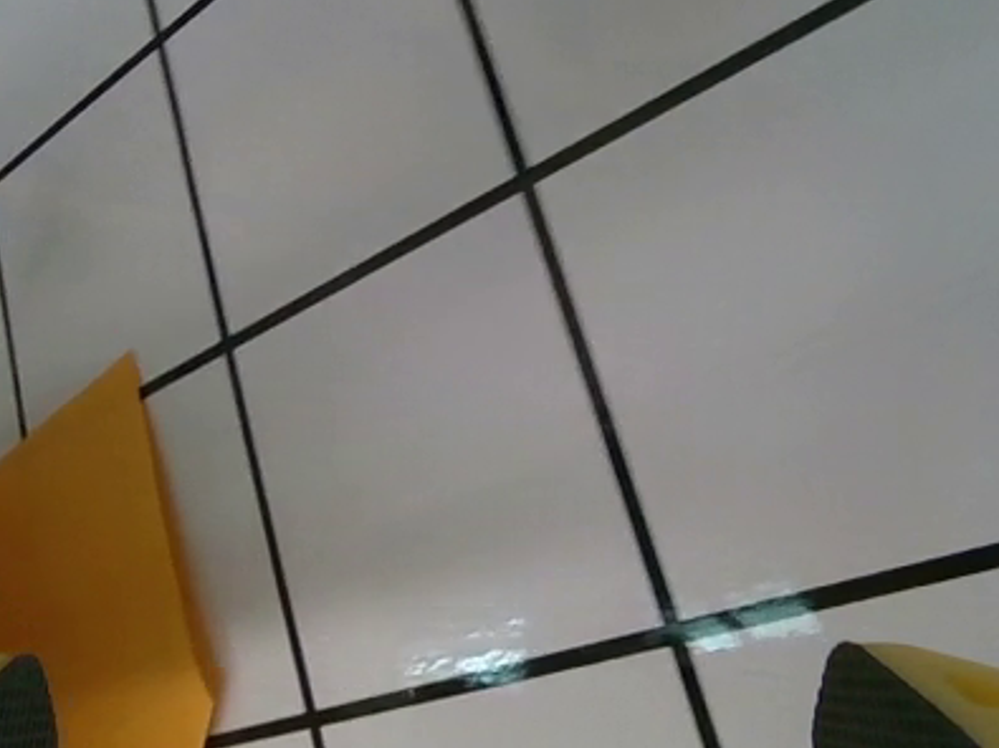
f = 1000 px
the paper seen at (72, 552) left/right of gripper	left
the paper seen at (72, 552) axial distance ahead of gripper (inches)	7
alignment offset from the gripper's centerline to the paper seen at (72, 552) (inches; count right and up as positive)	[-4, -5]
